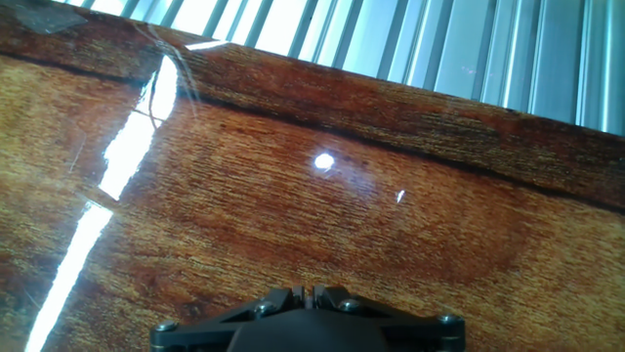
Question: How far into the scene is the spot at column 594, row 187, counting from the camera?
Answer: From the lens, the spot at column 594, row 187 is about 335 millimetres away.

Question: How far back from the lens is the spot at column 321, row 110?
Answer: Seen from the camera, the spot at column 321, row 110 lies at a depth of 361 millimetres.

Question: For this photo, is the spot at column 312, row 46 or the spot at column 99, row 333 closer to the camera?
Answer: Out of the spot at column 312, row 46 and the spot at column 99, row 333, closest to the camera is the spot at column 99, row 333.

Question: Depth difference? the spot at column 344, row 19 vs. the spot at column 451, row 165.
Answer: The difference in camera distance, the spot at column 344, row 19 minus the spot at column 451, row 165, is 55 millimetres.

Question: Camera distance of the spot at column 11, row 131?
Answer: The spot at column 11, row 131 is at a depth of 359 millimetres.

